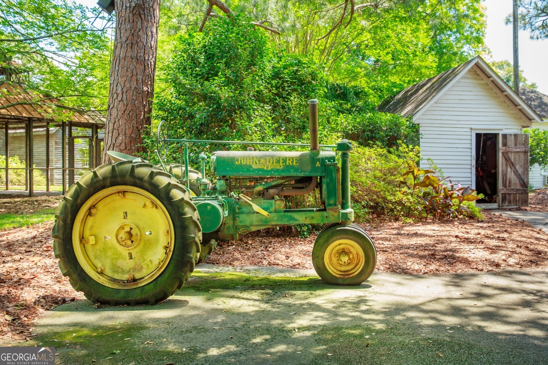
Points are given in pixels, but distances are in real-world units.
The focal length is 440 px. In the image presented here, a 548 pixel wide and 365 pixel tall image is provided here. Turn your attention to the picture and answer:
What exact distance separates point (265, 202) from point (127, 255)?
4.60ft

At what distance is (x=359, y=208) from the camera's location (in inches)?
322

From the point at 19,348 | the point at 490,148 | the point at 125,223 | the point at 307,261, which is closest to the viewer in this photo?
the point at 19,348

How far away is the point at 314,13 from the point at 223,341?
50.5ft

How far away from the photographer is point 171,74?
7.17m

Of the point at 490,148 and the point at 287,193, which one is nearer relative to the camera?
the point at 287,193

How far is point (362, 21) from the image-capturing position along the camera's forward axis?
21.9 m

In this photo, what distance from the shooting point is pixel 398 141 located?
11.2 m

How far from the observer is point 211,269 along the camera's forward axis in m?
5.16

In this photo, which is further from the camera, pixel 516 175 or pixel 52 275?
pixel 516 175

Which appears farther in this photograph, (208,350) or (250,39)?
(250,39)

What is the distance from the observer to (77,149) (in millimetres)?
26672

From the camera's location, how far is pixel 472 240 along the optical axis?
21.7ft

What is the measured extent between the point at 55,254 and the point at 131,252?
585 millimetres

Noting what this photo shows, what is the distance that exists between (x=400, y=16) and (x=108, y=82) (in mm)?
17053

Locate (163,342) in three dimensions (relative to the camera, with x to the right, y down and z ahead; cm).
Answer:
(-69, 100, 276)

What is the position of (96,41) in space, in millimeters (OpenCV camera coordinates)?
(-4626, -3673, 11508)

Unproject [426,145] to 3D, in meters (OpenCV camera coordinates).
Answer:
(4.69, -1.14, 13.56)

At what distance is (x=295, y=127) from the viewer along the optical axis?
7.84 metres

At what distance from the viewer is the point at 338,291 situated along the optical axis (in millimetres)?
3986

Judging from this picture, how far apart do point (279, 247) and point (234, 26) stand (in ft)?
13.2

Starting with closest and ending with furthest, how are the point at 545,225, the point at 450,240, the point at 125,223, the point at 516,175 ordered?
the point at 125,223
the point at 450,240
the point at 545,225
the point at 516,175

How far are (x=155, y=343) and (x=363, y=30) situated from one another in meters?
24.3
